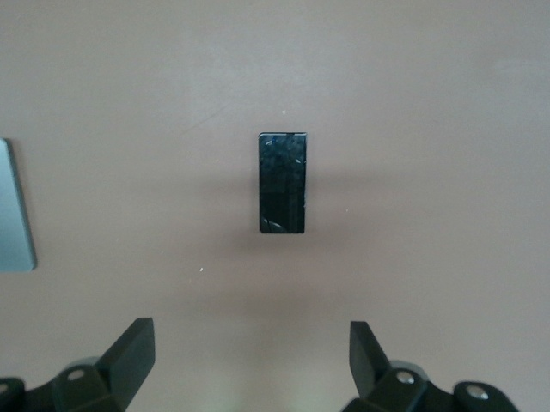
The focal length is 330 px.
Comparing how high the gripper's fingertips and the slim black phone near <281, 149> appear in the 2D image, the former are lower.
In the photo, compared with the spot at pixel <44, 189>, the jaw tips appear lower.
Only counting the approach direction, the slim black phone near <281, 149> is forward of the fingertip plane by 34.8cm.
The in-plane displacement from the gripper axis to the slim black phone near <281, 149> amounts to 2.0cm right and 10.6cm up.
